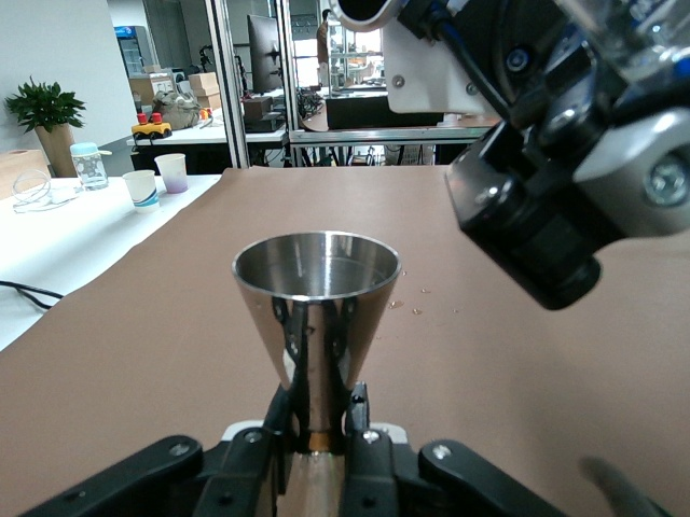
Roughly how far is the spot at (x=134, y=361) from the spot at (x=566, y=293) in the actual scene, in cm?
=> 46.1
Estimate depth: the spot at (x=134, y=361). I need it in cm.
=> 46.8
Quick one: depth of the spot at (x=488, y=67), in cm?
=> 19.2
distance camera the spot at (x=115, y=233)
I need it in cm.
=> 83.7
What's the straight distance from the spot at (x=154, y=117) over to the spot at (x=488, y=67), in cm?
=> 196.1
Camera-to-spot at (x=537, y=192) range, in cm?
=> 14.6
Which is further into the scene, the spot at (x=154, y=117) or the spot at (x=223, y=250)?
=> spot at (x=154, y=117)
Please tell me the depth of the spot at (x=566, y=293) as seen from the camera. I need it in cm.
=> 15.5
